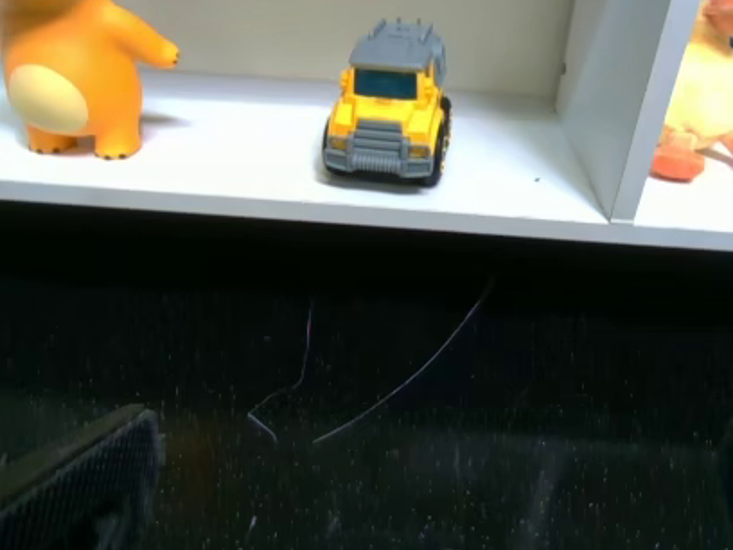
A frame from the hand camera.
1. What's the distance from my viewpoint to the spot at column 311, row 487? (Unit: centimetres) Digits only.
26.4
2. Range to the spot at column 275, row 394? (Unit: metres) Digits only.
0.312
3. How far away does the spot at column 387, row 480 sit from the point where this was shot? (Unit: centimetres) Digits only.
26.8
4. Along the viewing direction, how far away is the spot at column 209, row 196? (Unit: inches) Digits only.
12.0
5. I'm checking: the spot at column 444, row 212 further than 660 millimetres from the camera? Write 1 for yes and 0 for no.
0
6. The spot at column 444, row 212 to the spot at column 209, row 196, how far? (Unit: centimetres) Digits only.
12.1
